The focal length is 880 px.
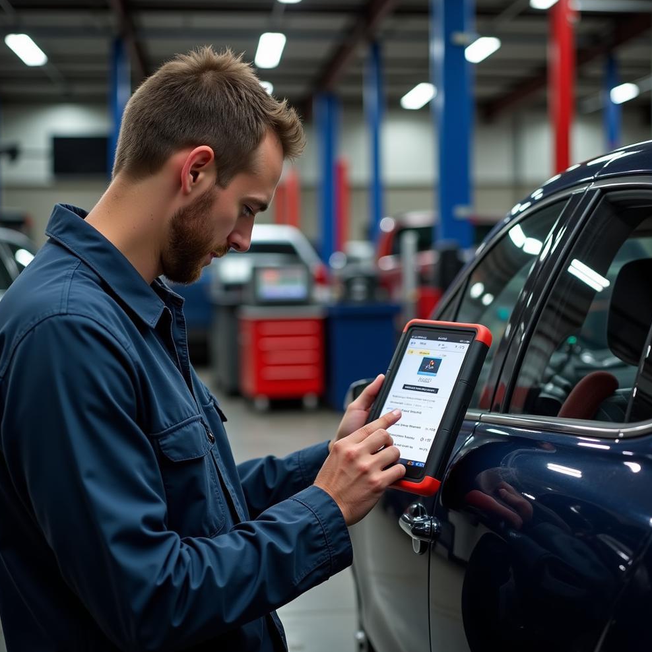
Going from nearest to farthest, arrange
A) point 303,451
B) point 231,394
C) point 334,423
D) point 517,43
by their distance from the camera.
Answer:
point 303,451, point 334,423, point 231,394, point 517,43

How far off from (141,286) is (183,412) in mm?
201

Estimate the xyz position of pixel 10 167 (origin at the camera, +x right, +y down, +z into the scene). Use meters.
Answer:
(-8.41, -4.23, 23.45)

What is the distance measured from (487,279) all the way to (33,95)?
23250 millimetres

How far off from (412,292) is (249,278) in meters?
1.77

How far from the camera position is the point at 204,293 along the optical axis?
1156cm

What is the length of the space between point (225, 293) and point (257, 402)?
2.08 metres

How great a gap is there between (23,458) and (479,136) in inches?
977

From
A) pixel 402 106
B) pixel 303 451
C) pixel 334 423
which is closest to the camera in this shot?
pixel 303 451

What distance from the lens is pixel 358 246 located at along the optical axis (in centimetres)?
2351

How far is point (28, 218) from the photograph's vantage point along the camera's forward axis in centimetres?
1901

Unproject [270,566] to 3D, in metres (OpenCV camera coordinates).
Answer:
(-0.08, 0.33, 1.22)

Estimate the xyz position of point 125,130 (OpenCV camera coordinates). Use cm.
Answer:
(-31, -30, 137)

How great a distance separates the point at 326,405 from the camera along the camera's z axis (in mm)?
9010

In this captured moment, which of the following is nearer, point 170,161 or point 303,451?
point 170,161

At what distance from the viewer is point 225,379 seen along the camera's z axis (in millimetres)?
9723

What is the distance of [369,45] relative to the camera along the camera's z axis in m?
15.7

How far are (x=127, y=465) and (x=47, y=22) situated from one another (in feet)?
54.7

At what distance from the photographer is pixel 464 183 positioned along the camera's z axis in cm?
860

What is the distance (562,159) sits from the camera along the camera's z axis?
270 inches

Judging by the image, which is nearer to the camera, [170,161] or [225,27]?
[170,161]

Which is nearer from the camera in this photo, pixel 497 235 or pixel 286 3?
pixel 497 235

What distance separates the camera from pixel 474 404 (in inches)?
79.8
